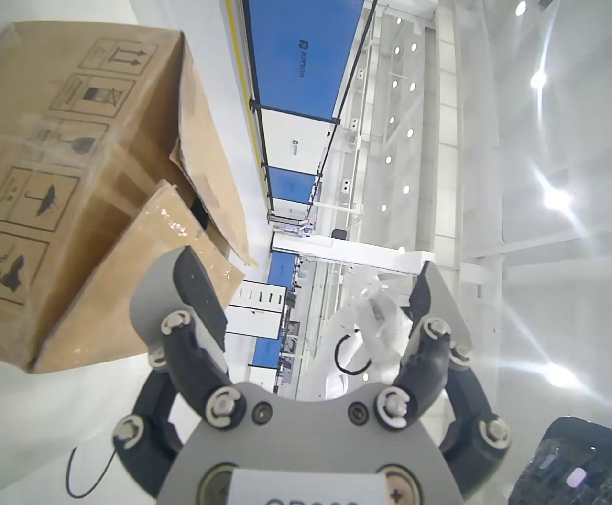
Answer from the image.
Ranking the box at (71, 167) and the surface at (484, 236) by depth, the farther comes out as the surface at (484, 236).
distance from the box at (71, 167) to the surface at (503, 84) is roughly 8.9 m
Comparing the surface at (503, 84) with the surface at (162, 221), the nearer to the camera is the surface at (162, 221).
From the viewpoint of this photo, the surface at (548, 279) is 4.1 m away.
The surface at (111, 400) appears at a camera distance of 0.4 m.
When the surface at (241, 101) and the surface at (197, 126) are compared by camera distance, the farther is the surface at (241, 101).
